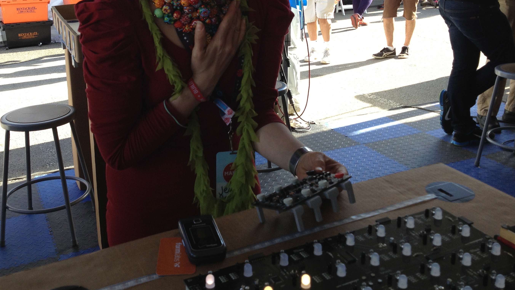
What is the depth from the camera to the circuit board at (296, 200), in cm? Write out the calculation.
Edges: (258, 219), (351, 176)
Real span across the line of sight ≈ 15.2 cm
Apparent span = √((351 − 258)² + (219 − 176)²) = 102 px
Focal length ≈ 630 px
Depth = focal length × real span ÷ apparent span = 630 × 15.2 ÷ 102 = 93.9 cm
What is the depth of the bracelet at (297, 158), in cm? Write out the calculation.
Edges: (308, 147), (290, 172)
Real span across the line of sight ≈ 5.2 cm
Apparent span = √((308 − 290)² + (172 − 147)²) = 31 px
Depth = focal length × real span ÷ apparent span = 630 × 5.2 ÷ 31 = 105.7 cm
